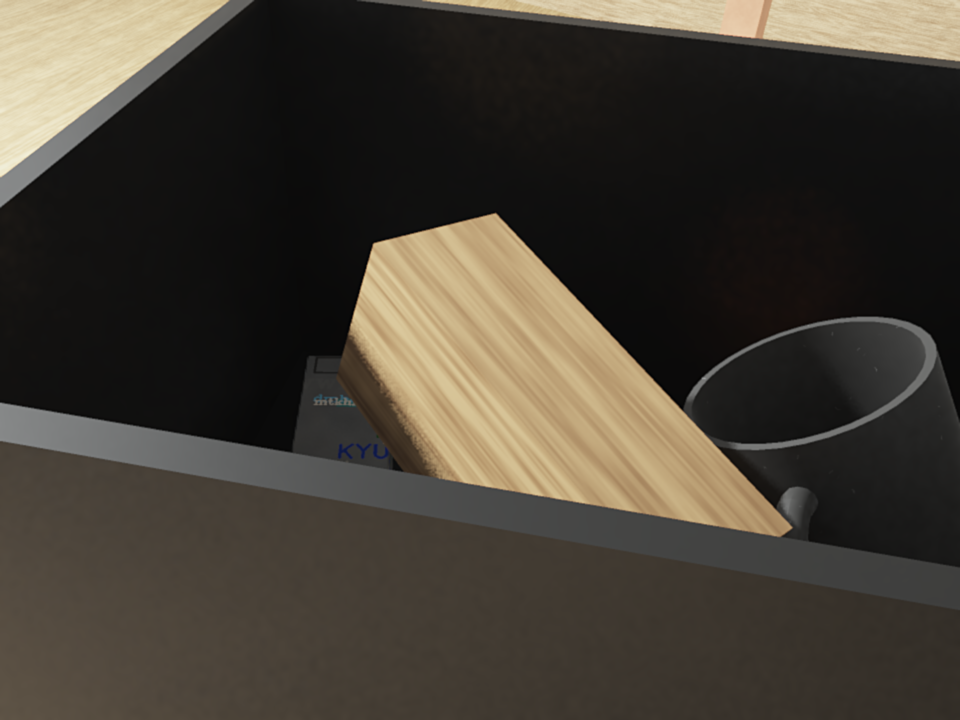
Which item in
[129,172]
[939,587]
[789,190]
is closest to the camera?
[939,587]

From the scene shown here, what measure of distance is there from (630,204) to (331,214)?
0.530ft

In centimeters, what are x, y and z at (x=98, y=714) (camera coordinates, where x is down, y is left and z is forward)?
(10.2, 11.0, 25.1)

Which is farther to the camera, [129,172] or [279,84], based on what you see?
[279,84]

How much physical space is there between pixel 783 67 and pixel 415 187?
18.7 centimetres

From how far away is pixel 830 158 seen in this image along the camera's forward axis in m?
0.407

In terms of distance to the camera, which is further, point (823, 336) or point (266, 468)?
point (823, 336)

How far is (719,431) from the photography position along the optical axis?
32.4cm

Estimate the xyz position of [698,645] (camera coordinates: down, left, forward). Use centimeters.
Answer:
(5.9, -4.5, 17.9)

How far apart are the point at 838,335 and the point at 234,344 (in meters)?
0.278

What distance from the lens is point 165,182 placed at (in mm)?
339

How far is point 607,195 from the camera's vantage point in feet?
1.440

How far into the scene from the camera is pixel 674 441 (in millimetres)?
254

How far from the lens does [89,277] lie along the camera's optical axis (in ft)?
0.974

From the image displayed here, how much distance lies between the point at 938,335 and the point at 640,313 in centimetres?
15.4

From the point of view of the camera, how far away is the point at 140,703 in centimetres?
24.2

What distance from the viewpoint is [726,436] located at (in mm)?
327

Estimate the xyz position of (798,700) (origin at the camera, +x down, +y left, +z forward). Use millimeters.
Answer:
(72, -68, 185)

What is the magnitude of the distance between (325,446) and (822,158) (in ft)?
0.898

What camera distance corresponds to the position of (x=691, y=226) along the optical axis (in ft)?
1.448

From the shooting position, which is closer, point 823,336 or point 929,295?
point 823,336

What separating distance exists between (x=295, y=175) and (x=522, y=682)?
334 millimetres

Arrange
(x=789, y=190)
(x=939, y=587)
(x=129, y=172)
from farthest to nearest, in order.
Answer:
(x=789, y=190), (x=129, y=172), (x=939, y=587)
